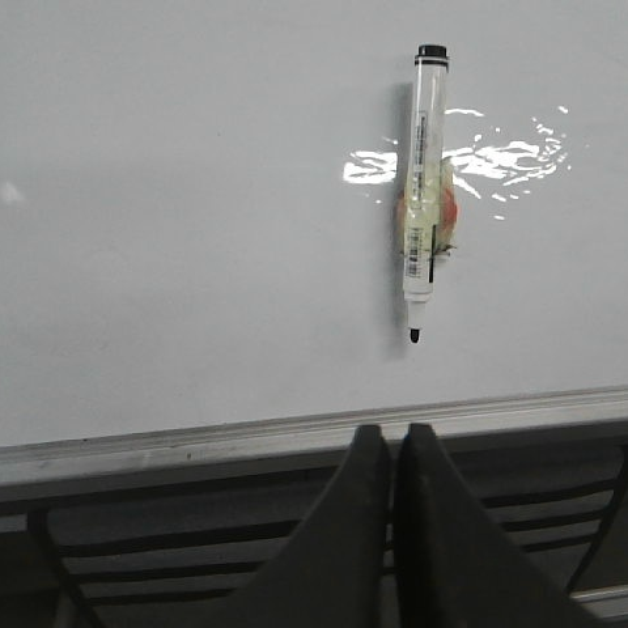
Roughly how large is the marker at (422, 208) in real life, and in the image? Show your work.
Real span: about 13.6 cm
Edge pixels: (415, 342), (431, 45)
Span in pixels = sqrt((431 - 415)^2 + (342 - 45)^2) = 297 px
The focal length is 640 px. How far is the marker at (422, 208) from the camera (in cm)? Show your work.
Depth = focal length * real span / span in pixels = 640 * 13.6 / 297 = 29.3 cm
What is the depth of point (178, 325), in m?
0.310
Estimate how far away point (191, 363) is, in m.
0.314
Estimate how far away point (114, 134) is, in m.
0.293
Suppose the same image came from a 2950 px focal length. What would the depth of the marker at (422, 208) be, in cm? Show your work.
Depth = focal length * real span / span in pixels = 2950 * 13.6 / 297 = 135.1 cm
